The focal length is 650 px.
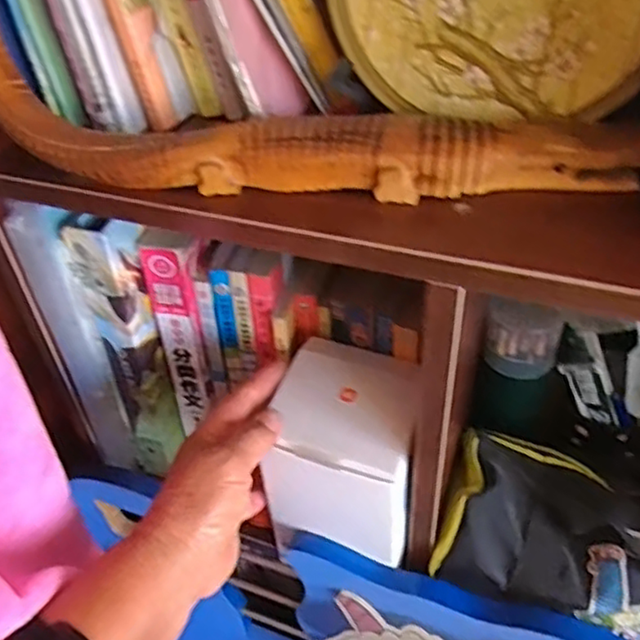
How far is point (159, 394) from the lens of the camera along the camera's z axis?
1.774ft

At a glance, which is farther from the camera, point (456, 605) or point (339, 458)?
point (456, 605)

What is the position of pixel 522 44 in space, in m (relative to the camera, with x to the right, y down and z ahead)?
(0.104, -0.141, 0.332)

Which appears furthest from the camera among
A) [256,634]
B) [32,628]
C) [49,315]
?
[256,634]

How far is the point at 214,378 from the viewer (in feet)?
1.750

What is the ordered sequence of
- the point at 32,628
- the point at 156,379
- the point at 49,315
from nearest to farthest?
the point at 32,628
the point at 49,315
the point at 156,379

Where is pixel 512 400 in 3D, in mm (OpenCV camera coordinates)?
(153, 64, 534)

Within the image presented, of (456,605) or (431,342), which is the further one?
(456,605)

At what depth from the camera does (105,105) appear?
376 millimetres

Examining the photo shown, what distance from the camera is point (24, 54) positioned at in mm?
376

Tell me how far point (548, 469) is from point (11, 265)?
40.4cm

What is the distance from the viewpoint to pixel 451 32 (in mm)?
338

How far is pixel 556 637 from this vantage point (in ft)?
1.440

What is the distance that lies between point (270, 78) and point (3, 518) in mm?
286

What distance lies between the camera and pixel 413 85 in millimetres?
355

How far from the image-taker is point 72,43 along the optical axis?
359 millimetres

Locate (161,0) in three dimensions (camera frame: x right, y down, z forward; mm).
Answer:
(-91, -183, 362)

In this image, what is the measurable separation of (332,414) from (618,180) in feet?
0.732

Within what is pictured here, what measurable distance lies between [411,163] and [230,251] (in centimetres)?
18.8

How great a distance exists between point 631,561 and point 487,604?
96 mm

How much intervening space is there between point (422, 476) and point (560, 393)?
0.167 m

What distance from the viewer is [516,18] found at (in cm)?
32.6

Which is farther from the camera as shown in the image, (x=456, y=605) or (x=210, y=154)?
(x=456, y=605)
